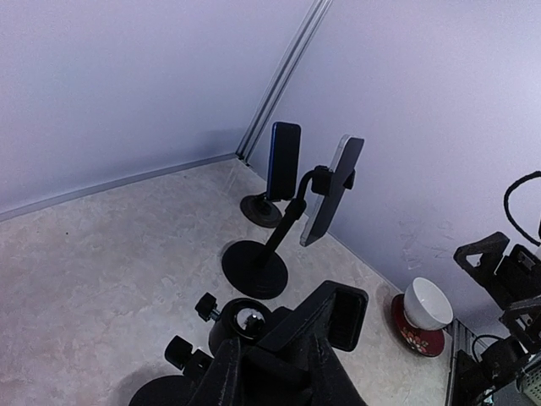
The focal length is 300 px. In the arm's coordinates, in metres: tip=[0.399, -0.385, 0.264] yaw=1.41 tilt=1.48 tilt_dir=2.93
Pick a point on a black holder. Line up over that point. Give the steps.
Black holder: at (252, 266)
Going straight down, the gripper lands at: (275, 351)
Error right in the picture ~ 0.077 m, ignoring height (the point only appears left of the landing spot because of the viewpoint)
Error up in the picture ~ 0.292 m
Picture right, in the arm's axes = (cos(yaw), sin(yaw)) = (cos(1.41), sin(1.41)) = (0.160, 0.987)
Picture up, in the arm's axes = (-sin(yaw), cos(yaw)) = (-0.987, 0.160)
Move = error right * picture right + error up * picture up = 0.077 * (0.160, 0.987) + 0.292 * (-0.987, 0.160) = (-0.276, 0.123) m
New position = tip + move = (0.399, -0.385) + (-0.276, 0.123) = (0.123, -0.262) m
Length of the move = sqrt((-0.276)**2 + 0.123**2) = 0.302 m
Lined up before the move (within 0.02 m)? 0.302 >= 0.02, so no
